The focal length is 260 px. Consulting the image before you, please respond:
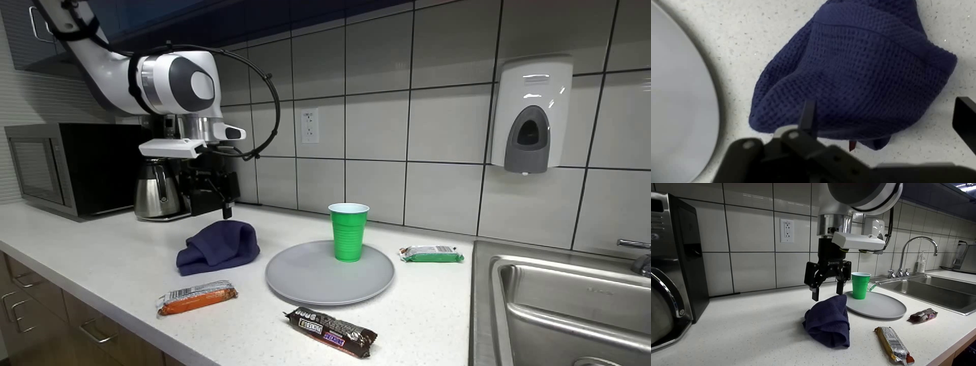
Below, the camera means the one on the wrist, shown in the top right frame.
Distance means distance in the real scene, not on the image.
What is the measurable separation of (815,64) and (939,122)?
16.2 centimetres

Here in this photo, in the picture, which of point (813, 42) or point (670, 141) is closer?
point (813, 42)

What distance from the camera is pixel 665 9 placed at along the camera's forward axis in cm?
24.6

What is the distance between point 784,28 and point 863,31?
0.313 ft

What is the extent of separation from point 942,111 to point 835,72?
150mm

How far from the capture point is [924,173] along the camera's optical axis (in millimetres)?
87

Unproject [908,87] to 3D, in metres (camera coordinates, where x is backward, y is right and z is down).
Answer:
(-0.189, 0.072, -0.003)

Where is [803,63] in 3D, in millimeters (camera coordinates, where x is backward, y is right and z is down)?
(-229, -8, -25)

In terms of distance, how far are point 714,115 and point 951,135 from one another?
0.854 feet

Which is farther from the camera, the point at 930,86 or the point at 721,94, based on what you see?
the point at 721,94

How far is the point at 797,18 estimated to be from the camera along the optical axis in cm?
24.1

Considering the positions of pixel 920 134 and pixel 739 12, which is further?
pixel 920 134

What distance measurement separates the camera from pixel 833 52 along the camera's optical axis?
201mm

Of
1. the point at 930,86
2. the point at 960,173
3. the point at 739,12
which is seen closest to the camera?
the point at 960,173

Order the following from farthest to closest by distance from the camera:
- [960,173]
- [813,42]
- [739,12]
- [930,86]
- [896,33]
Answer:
[739,12]
[813,42]
[930,86]
[896,33]
[960,173]

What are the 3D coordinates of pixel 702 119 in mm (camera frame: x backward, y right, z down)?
(-284, -116, 29)

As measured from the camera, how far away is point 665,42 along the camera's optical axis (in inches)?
10.00

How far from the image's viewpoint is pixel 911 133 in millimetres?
285

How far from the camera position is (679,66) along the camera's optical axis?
0.864ft

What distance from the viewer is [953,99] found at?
26.5cm

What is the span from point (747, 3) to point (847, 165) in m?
0.199

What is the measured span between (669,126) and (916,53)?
0.264 m

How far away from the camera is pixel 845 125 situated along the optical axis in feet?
0.628
